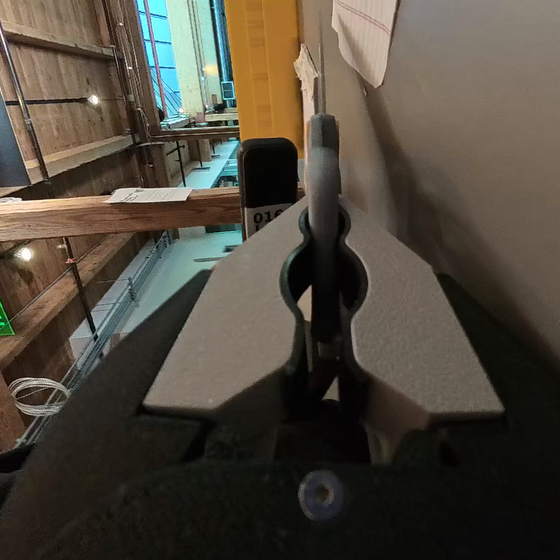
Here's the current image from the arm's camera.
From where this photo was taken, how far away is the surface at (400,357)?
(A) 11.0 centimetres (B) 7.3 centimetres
B
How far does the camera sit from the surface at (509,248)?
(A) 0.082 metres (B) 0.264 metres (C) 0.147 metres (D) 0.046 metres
A
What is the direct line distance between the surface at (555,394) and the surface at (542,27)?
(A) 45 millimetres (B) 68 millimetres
B
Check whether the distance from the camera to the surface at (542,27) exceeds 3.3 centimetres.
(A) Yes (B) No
A
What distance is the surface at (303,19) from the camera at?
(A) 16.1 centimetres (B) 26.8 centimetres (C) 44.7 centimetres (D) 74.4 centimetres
C
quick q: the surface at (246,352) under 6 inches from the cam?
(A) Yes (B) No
A
